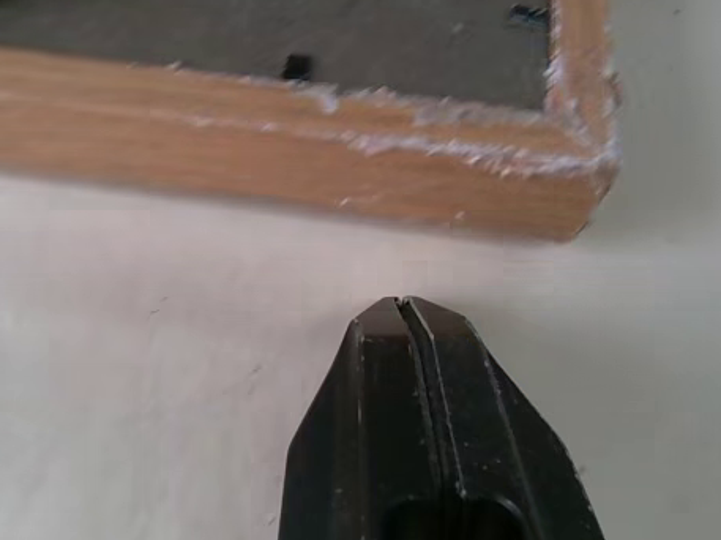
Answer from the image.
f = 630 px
Measured from the camera, the spot at pixel (554, 512) is 6.0 cm away.
The camera is separated from the spot at pixel (483, 259) by 10.5 cm.
Measured from the camera, the spot at pixel (324, 483) is 6.2 cm away.
